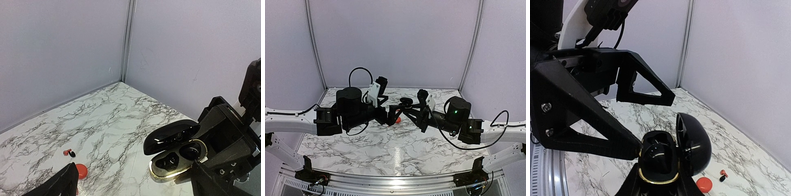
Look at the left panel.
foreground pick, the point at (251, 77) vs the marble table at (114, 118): the point at (251, 77)
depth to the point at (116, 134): 508 mm
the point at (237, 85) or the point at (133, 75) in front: the point at (237, 85)
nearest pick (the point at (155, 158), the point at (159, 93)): the point at (155, 158)
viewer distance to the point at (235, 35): 420 mm
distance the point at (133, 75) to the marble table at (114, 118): 384 mm
